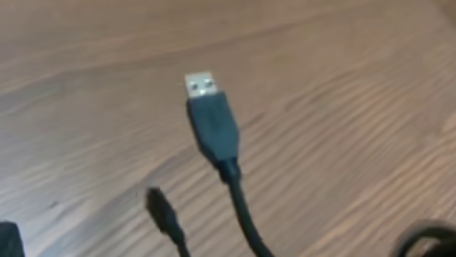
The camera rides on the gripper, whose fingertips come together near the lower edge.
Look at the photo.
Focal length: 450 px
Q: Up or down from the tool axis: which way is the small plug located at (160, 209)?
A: down
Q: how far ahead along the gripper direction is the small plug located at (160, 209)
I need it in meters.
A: 0.194
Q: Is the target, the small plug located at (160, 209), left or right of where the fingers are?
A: left
